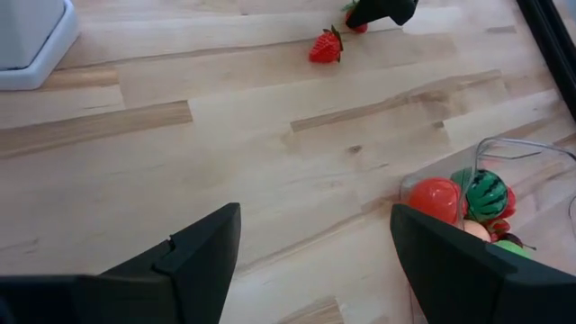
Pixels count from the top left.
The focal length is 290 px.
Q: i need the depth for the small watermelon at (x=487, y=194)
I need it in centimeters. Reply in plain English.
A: 31.3 centimetres, roughly.
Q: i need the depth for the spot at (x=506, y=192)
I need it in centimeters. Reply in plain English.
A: 32.3 centimetres, roughly.
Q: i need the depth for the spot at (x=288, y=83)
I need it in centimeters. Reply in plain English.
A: 32.2 centimetres, roughly.
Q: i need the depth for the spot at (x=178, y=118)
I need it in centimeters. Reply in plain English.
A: 26.9 centimetres, roughly.
